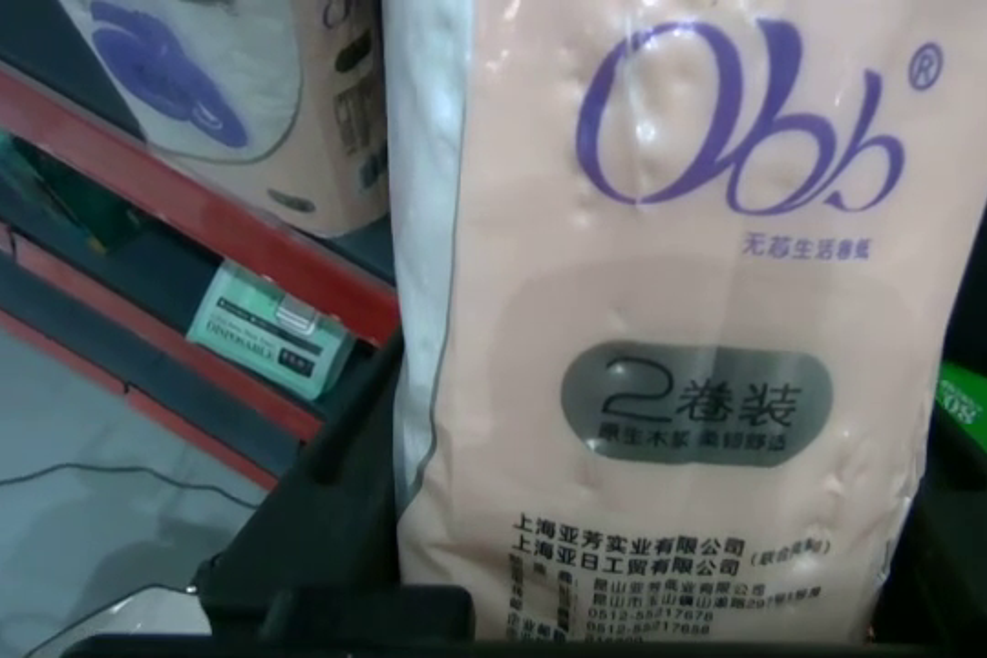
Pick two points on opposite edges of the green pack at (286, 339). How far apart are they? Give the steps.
Real span ~ 17.7 cm
Opposite edges: (204, 298), (341, 366)
Span in the image = sqrt((341 - 204)**2 + (366 - 298)**2) = 153 px
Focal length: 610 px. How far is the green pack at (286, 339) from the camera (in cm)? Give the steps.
Distance from the camera = focal length * real span / span in the image = 610 * 17.7 / 153 = 70.6 cm
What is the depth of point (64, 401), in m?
1.10
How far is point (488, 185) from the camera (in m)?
0.06
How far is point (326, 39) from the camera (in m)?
0.24
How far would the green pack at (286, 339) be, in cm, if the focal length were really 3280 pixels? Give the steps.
Distance from the camera = focal length * real span / span in the image = 3280 * 17.7 / 153 = 379.5 cm
